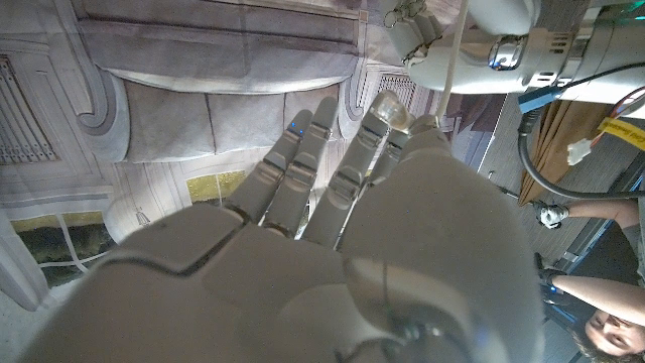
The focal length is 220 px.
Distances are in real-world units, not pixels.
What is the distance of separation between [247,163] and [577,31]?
0.65 m

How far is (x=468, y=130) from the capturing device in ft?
3.31

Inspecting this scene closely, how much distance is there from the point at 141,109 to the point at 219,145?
168 millimetres

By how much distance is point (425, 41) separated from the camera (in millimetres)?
240

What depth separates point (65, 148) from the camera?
48.0 cm

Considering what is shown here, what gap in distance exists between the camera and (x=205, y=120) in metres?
0.54

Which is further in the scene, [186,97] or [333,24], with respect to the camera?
[333,24]

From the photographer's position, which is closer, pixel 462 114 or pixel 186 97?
pixel 186 97

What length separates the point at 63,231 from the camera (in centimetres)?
54.1

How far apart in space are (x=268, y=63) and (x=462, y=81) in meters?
0.45

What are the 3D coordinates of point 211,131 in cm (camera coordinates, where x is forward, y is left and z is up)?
(55.2, 28.4, 13.1)

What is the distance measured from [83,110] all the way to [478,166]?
142.6 cm

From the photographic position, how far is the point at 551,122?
1416 mm

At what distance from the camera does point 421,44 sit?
239 mm

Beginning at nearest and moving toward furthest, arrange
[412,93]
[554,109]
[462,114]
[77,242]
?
[77,242] < [412,93] < [462,114] < [554,109]

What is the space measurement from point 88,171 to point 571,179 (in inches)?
91.03

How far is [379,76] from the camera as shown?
26.75 inches

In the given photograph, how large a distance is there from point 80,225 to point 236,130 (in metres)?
0.43

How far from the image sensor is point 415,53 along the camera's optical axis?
244mm

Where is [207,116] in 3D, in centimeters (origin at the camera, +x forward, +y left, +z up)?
(53.5, 28.5, 16.0)

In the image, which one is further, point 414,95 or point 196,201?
point 414,95

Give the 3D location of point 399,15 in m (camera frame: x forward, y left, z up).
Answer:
(0.241, -0.079, 0.173)

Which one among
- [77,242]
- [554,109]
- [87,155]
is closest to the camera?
[87,155]
